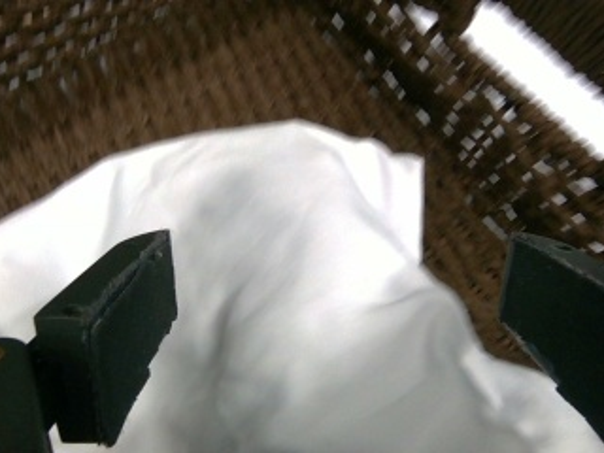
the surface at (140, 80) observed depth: 25.8 centimetres
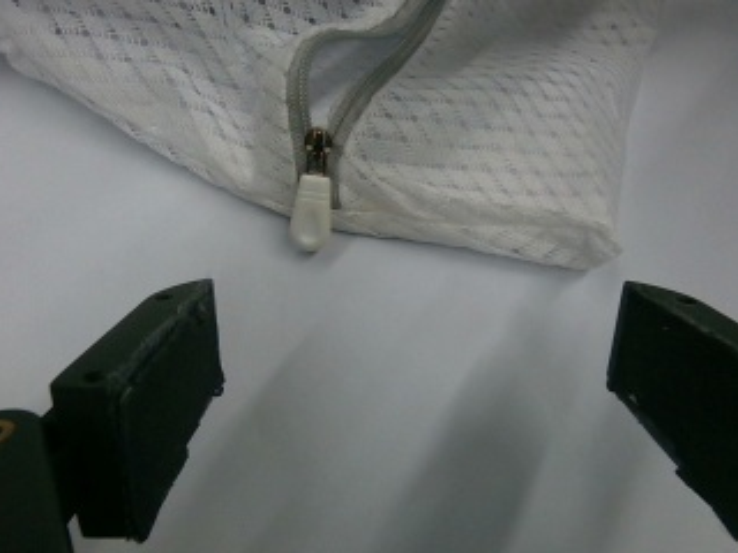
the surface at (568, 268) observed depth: 14.5 centimetres
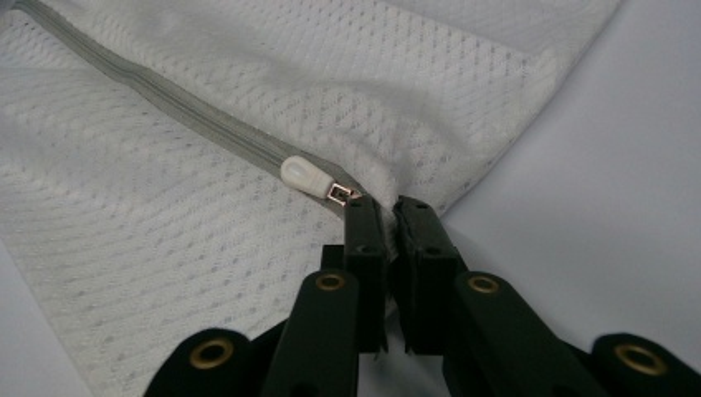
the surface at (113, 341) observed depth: 9.3 centimetres
